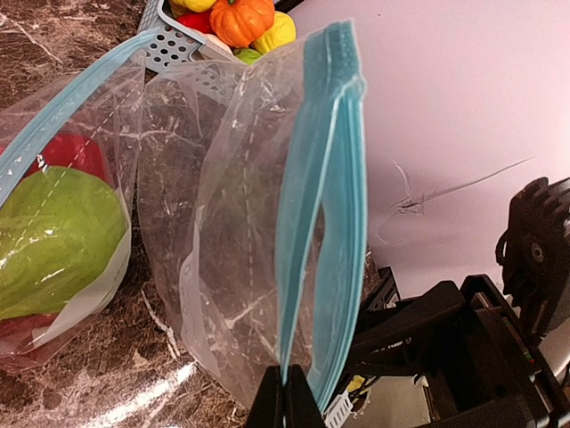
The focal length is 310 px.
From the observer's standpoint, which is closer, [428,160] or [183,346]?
[183,346]

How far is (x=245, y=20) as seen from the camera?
0.30m

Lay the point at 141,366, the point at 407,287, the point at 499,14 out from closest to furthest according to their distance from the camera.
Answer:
1. the point at 141,366
2. the point at 499,14
3. the point at 407,287

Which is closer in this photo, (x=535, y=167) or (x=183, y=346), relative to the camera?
(x=183, y=346)

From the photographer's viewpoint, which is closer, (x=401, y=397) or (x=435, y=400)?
(x=435, y=400)

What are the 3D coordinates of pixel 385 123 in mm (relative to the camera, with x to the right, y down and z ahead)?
(240, -203, 632)

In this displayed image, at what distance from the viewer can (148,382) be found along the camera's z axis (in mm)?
217

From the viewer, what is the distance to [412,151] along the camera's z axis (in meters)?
0.61

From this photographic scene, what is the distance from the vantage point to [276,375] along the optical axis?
8.2 cm

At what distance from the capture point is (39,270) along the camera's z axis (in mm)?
94

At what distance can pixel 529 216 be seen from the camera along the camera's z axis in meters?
0.08

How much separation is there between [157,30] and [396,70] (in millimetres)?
530

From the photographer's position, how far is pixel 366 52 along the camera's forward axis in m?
0.62

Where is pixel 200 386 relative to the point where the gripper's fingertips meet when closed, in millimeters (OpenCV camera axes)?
(-75, 108, 160)

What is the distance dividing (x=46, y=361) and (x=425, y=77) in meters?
0.75

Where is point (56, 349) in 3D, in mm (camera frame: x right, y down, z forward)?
(-165, 100, 171)

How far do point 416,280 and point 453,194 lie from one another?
0.22m

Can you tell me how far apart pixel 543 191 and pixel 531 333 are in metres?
0.08

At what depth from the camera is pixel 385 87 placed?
61.5 cm

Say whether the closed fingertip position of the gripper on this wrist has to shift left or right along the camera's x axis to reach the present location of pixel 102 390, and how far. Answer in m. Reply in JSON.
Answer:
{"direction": "left", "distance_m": 0.140}

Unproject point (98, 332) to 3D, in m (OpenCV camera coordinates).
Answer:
(-0.142, 0.093, 0.202)

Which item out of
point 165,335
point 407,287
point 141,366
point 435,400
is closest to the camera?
point 435,400

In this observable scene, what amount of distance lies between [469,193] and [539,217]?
58.1 cm

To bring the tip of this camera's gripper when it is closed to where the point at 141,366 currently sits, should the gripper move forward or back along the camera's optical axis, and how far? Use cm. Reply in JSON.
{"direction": "forward", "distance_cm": 12.6}

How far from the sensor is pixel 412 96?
585mm

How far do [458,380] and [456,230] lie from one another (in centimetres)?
55.2

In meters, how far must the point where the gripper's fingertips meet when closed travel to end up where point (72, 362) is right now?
0.19
